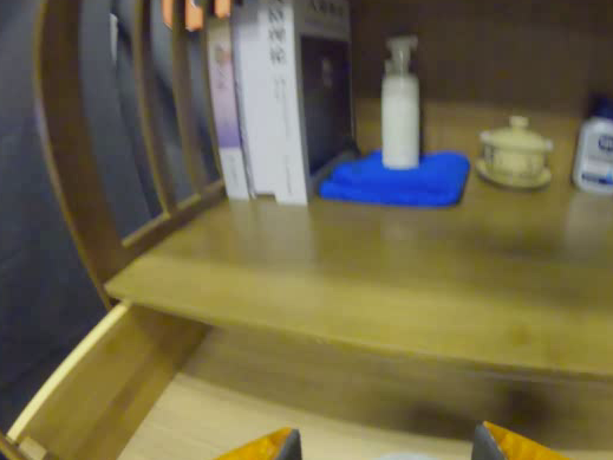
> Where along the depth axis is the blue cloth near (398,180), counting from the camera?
approximately 36.4 centimeters
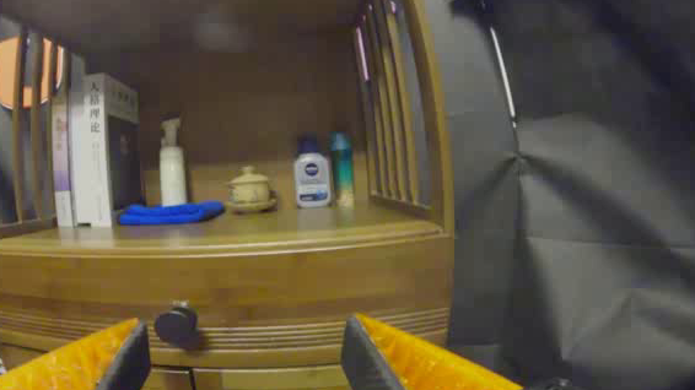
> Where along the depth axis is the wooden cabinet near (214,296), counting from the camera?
approximately 35.6 centimeters
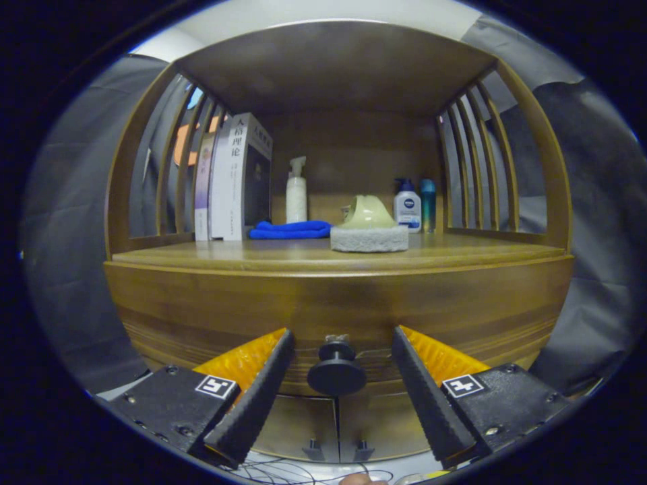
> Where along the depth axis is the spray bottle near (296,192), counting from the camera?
approximately 44.2 centimeters
